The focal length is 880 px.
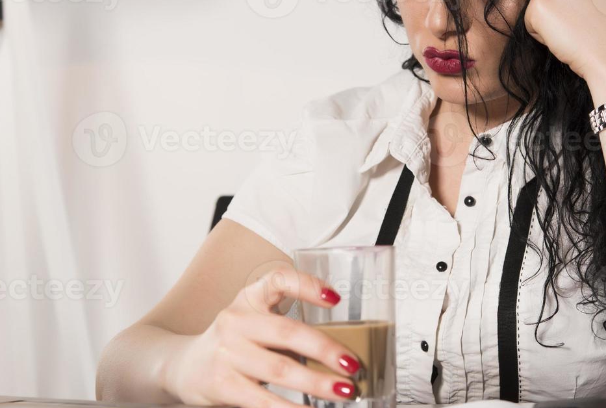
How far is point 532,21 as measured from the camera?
3.39 ft

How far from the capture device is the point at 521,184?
1151 mm

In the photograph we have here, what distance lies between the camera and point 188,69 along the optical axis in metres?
2.23

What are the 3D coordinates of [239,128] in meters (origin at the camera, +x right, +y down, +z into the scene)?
(-0.16, -0.19, 2.21)

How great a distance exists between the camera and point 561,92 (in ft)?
3.75

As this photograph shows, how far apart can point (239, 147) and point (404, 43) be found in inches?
24.8

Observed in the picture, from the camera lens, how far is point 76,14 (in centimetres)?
231

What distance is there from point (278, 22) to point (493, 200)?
1132mm

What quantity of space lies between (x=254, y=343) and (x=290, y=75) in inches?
58.9

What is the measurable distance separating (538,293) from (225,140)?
4.17 ft

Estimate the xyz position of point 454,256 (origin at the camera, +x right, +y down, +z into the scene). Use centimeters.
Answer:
(20, 7, 113)

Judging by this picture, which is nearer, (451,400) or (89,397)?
(451,400)

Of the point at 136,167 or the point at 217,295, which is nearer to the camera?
the point at 217,295

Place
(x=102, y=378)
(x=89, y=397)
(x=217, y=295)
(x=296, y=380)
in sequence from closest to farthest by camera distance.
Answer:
(x=296, y=380) → (x=102, y=378) → (x=217, y=295) → (x=89, y=397)

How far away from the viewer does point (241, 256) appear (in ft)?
4.07

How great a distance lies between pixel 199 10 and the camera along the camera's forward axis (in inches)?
87.1

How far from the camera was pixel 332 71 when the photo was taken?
2121 mm

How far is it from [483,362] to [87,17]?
1.60 meters

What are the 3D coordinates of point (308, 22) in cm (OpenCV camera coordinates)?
(1, -44, 212)

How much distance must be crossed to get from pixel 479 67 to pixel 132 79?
1.34m

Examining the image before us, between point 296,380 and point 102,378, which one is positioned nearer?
point 296,380

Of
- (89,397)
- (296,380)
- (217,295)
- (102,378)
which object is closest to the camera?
(296,380)

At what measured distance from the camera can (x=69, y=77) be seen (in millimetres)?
2321
